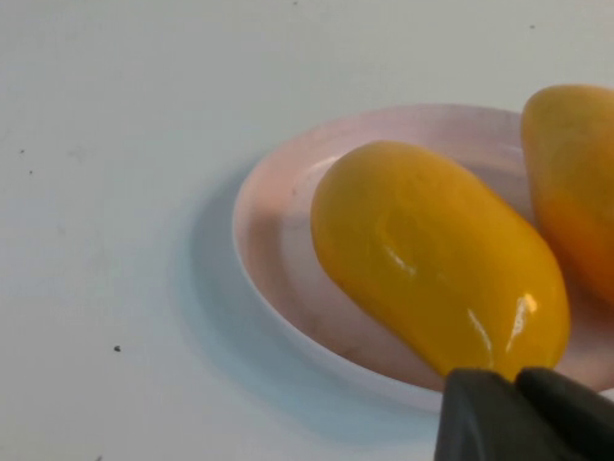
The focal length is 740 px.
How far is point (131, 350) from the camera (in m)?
0.290
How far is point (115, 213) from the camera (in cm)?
35.4
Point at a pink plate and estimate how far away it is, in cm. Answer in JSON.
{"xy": [313, 312], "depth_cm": 29.9}
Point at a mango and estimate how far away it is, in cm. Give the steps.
Pixel: (433, 254)
Endpoints: (331, 168), (558, 359)
Size in the image = sqrt((558 - 331)^2 + (359 - 168)^2) = 297 px
Actual size: about 10.7 cm
Depth = focal length * actual size / size in the image = 740 * 10.7 / 297 = 26.7 cm
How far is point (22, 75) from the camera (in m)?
0.465
